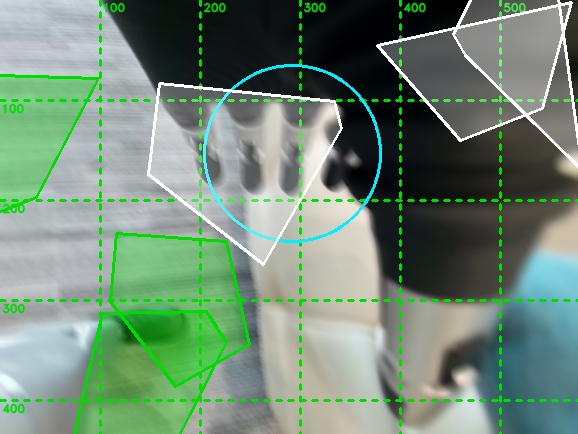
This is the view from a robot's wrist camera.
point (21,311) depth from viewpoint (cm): 49
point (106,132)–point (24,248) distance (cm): 26
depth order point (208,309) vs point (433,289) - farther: point (208,309)
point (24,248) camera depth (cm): 50
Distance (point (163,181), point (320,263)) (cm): 42
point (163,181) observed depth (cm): 57
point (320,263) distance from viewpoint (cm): 30
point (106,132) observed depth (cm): 56
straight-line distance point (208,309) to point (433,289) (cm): 56
